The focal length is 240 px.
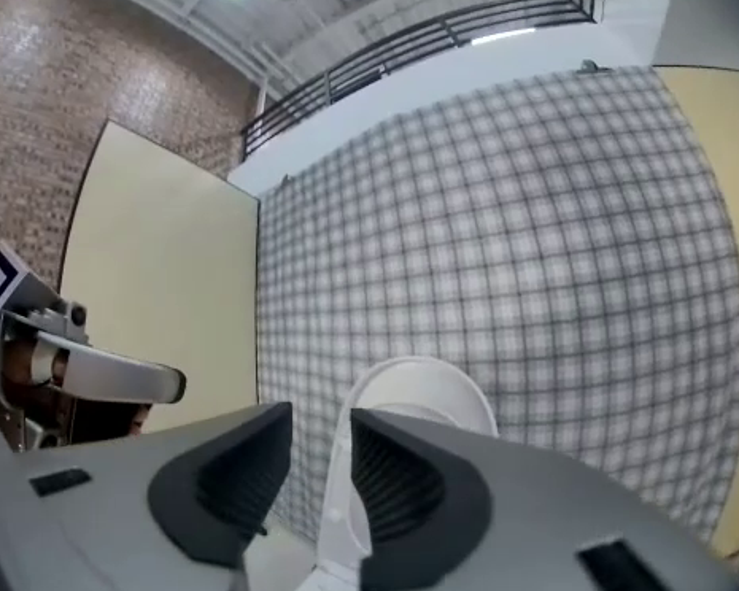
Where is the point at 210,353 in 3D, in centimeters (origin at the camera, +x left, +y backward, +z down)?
(68.0, -88.0, 26.2)

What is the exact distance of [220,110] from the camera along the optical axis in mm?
2427

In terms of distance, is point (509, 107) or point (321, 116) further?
point (321, 116)

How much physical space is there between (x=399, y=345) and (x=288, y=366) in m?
0.544

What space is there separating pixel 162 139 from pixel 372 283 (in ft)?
9.587

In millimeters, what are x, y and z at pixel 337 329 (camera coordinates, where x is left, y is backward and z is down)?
(112, -854, 124)

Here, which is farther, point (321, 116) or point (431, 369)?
point (321, 116)

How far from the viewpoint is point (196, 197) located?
0.825 m

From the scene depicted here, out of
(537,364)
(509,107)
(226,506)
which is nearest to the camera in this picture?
(226,506)

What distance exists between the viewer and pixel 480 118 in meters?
0.664

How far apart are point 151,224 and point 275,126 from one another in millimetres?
2850

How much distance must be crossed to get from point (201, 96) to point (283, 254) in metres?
3.214

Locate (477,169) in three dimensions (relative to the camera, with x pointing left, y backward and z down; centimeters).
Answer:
(-33.5, -66.2, -37.1)

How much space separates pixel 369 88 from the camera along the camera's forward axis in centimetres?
167.0

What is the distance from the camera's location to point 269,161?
7.206 feet

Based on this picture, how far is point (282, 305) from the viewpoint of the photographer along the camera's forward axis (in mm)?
1046

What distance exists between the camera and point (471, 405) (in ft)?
1.412

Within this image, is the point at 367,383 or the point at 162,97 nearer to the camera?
the point at 367,383

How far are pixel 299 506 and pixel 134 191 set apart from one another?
1.488 meters

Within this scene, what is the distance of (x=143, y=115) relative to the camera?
4.744 feet

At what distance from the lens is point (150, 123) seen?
1536 millimetres

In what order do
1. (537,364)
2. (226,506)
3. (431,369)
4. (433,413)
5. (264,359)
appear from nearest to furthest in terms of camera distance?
(226,506) → (433,413) → (431,369) → (537,364) → (264,359)

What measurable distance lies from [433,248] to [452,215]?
0.114 meters
